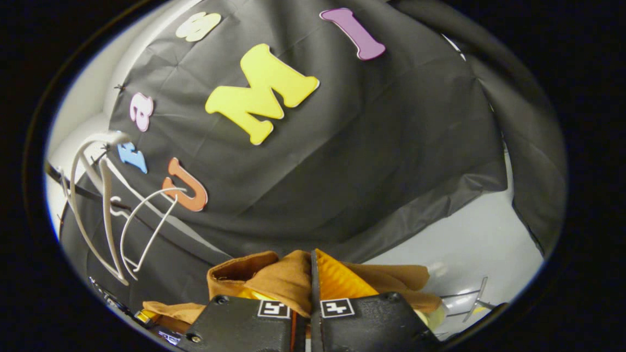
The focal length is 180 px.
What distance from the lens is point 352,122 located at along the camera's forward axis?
2.090 feet

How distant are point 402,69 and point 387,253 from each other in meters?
1.229

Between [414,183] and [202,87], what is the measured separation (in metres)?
1.132

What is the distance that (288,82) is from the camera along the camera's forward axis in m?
0.539

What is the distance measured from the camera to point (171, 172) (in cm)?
67.5

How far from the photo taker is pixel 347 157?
716 millimetres

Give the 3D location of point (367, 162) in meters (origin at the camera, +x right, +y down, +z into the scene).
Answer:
(0.239, -0.067, 0.736)

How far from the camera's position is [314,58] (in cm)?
49.5

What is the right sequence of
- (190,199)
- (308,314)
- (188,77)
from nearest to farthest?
1. (308,314)
2. (188,77)
3. (190,199)

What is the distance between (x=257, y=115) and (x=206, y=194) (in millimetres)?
502

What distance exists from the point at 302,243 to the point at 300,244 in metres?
0.014

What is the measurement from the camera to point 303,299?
0.067 m

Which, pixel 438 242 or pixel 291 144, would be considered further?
pixel 438 242

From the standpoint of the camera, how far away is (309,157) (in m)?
0.690

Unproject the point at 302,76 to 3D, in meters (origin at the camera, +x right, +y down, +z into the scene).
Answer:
(-0.033, -0.400, 0.531)

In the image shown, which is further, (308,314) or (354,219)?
(354,219)

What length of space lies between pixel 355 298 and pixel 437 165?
3.215 feet

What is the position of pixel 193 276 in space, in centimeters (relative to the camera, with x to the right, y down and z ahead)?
(-70.2, 66.4, 68.6)

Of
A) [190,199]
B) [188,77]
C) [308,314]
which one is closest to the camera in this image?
[308,314]

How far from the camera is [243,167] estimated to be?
0.686 metres

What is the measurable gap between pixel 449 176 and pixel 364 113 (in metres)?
0.708

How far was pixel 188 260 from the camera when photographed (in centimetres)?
69.1

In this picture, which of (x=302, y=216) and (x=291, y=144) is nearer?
(x=291, y=144)
